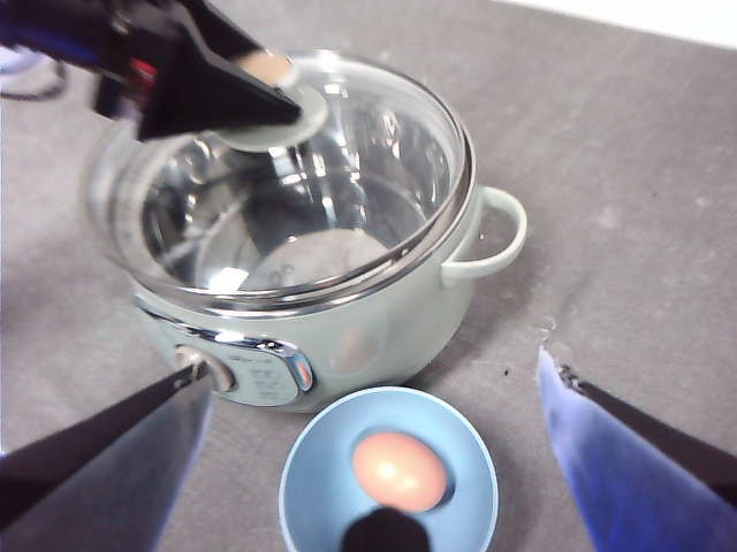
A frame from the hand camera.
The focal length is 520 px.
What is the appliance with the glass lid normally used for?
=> Cooking food
The brown egg at pixel (x=400, y=469) closer than 20 centimeters to the lens? Answer yes or no.
=> no
Of the spot at pixel (x=51, y=206) and the spot at pixel (x=693, y=237), which sits deeper in the scene?
=> the spot at pixel (x=51, y=206)
how far the spot at pixel (x=693, y=237) from the brown egg at pixel (x=400, y=469)
Report lengths in centimeters.
=> roughly 32.4 centimeters
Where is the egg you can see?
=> The egg is in the blue bowl.
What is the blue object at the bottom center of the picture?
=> It is a round, light blue bowl.
